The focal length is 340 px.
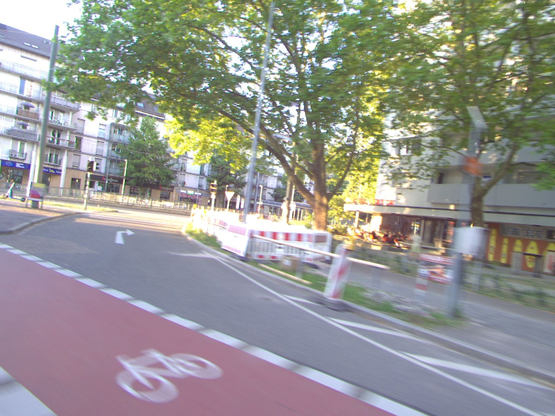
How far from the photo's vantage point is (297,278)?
8467 millimetres

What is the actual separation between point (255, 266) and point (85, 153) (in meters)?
56.3

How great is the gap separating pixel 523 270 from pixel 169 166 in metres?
52.1

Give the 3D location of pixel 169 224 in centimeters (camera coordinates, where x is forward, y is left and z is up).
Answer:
(2301, 725, -106)

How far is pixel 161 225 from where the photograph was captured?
20541 millimetres

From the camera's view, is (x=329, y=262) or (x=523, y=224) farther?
(x=523, y=224)

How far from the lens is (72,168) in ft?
181

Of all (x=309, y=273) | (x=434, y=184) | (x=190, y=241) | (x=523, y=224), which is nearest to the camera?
(x=309, y=273)

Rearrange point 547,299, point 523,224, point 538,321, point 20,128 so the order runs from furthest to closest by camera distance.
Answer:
point 20,128, point 523,224, point 547,299, point 538,321

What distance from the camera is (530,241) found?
21.2m

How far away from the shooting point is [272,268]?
32.0ft

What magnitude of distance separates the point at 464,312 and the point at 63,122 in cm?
6038

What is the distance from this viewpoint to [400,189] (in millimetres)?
29423

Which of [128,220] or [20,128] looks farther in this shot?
[20,128]

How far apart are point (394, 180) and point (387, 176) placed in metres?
5.34

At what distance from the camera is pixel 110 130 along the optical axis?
57868 mm

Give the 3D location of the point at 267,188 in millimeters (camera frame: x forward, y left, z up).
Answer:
(76631, 2092, 4183)

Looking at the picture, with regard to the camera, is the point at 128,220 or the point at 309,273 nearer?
the point at 309,273

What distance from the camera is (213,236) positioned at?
14833 mm

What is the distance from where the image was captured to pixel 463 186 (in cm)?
2472

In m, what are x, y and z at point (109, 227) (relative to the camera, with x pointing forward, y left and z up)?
(15.11, 7.43, -0.85)

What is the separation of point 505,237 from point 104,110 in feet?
82.4

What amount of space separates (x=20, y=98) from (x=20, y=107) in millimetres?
1328
